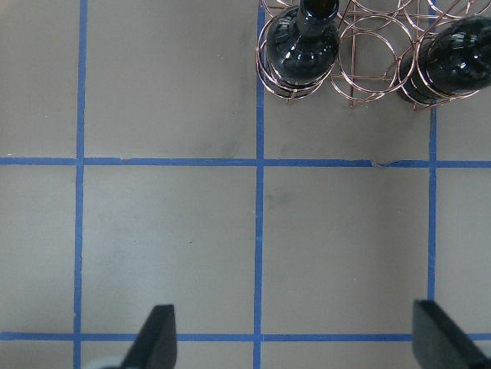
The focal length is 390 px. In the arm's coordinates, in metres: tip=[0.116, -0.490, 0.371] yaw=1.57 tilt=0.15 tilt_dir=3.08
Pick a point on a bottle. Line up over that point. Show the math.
Bottle: at (468, 56)
Going straight down, the gripper lands at: (270, 225)
Offset right in the picture: about 0.181 m
Offset up in the picture: about 0.167 m
Picture right, in the arm's axes = (cos(yaw), sin(yaw)) = (cos(1.57), sin(1.57)) = (0.001, 1.000)
Picture up, in the arm's axes = (-sin(yaw), cos(yaw)) = (-1.000, 0.001)
Move = offset right * picture right + offset up * picture up = 0.181 * (0.001, 1.000) + 0.167 * (-1.000, 0.001) = (-0.167, 0.181) m
Goal = tip + move = (0.116, -0.490) + (-0.167, 0.181) = (-0.051, -0.309) m
Distance to move = sqrt((-0.167)^2 + 0.181^2) = 0.246 m
Already lined up (within 0.02 m)? 0.246 >= 0.02, so no
